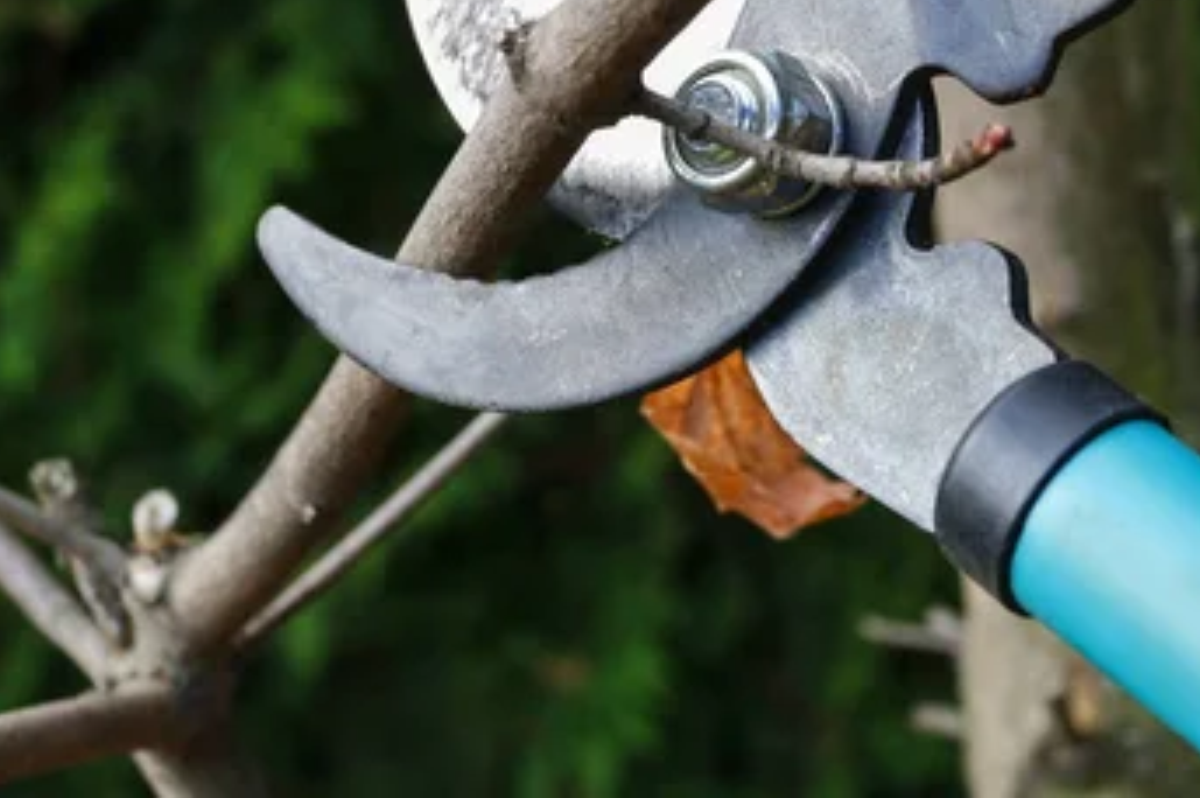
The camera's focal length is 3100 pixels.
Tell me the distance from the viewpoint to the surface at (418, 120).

roughly 103.4 cm

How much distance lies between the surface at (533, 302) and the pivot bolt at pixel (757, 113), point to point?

roughly 4.5 cm

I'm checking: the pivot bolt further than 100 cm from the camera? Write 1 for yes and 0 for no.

0

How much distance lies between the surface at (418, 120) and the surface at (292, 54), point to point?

roughly 4.8 cm

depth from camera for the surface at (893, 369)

roughly 44.9 cm

